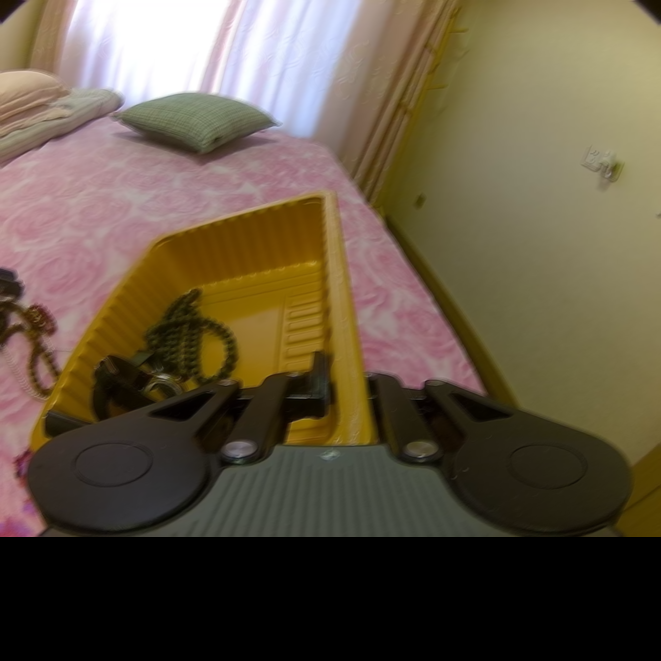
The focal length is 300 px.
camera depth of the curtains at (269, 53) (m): 1.34
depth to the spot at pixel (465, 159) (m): 1.50
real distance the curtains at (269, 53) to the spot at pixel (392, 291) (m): 1.65
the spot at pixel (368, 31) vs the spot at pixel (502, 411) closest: spot at pixel (502, 411)
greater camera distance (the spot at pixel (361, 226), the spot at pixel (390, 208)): spot at pixel (390, 208)
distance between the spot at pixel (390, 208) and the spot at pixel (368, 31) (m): 1.27
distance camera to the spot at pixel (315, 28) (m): 1.30
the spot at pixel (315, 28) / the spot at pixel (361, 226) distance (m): 1.54
